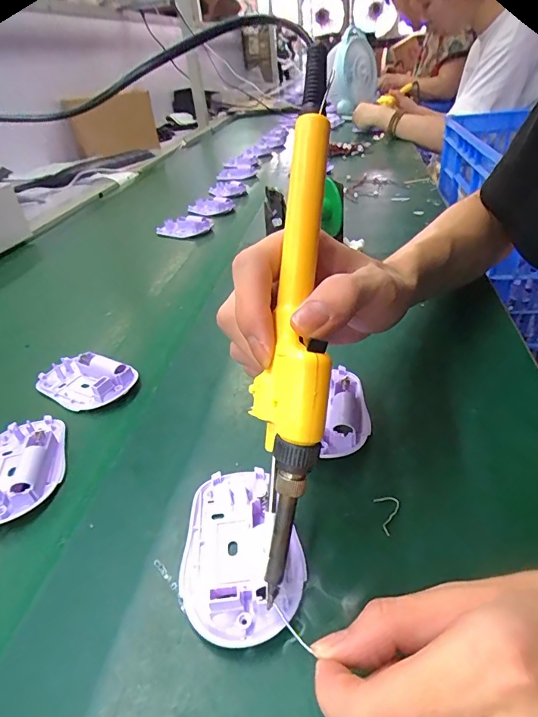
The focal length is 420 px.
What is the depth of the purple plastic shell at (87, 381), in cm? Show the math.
Edge pixels: (41, 394), (135, 369)
True span across the view: about 8.4 cm
Apparent span = sqrt((135 - 41)^2 + (394 - 369)^2) = 97 px
Distance from the camera = focal length * true span / apparent span = 420 * 8.4 / 97 = 36.4 cm
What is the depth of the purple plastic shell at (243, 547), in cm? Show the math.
Edge pixels: (242, 471), (242, 648)
True span across the view: about 9.4 cm
Apparent span = 648 - 471 = 177 px
Distance from the camera = focal length * true span / apparent span = 420 * 9.4 / 177 = 22.3 cm
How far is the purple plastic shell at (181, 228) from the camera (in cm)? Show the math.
Edge pixels: (156, 232), (213, 223)
True span across the view: about 9.4 cm
Apparent span = sqrt((213 - 156)^2 + (232 - 223)^2) = 58 px
Distance from the camera = focal length * true span / apparent span = 420 * 9.4 / 58 = 68.1 cm
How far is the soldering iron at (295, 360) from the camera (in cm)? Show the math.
Edge pixels: (320, 44), (270, 604)
True span across the view: about 24.8 cm
Apparent span = sqrt((320 - 270)^2 + (604 - 44)^2) = 562 px
Distance from the camera = focal length * true span / apparent span = 420 * 24.8 / 562 = 18.5 cm
